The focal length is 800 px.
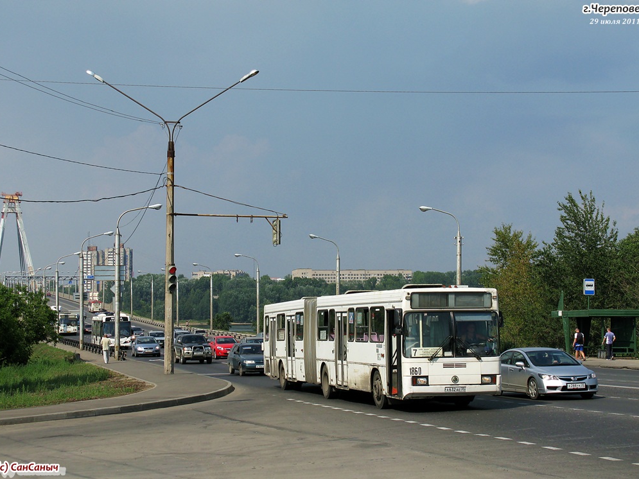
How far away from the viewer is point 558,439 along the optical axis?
12.9 meters

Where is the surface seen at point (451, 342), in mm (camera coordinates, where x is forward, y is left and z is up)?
(17757, -2942, -2304)

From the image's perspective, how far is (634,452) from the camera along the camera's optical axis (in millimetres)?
11245

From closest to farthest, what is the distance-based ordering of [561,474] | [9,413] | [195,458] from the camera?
[561,474] → [195,458] → [9,413]

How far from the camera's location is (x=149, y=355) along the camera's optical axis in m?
59.3

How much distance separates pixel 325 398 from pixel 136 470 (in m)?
13.0

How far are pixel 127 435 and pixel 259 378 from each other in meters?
20.1

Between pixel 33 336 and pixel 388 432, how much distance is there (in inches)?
1409

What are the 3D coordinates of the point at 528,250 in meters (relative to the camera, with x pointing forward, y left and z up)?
(75.63, -19.87, -1.07)

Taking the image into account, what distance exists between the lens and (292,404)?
21299 mm

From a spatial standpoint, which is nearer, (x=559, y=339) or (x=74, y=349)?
(x=559, y=339)

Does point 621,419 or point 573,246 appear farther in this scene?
point 573,246

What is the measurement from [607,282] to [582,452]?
134 ft

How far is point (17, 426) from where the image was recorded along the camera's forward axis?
53.5 feet

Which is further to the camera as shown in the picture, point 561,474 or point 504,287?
point 504,287

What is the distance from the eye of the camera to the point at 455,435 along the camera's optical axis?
1373 cm

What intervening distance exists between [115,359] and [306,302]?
79.5 ft

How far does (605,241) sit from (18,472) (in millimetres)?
44729

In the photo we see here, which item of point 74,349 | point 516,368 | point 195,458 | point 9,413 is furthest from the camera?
point 74,349

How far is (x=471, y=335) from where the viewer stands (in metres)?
17.9

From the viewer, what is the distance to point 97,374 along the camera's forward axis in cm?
3240

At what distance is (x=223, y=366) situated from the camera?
45.3 metres

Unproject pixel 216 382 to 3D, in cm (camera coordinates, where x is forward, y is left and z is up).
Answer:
(2787, 362, -501)
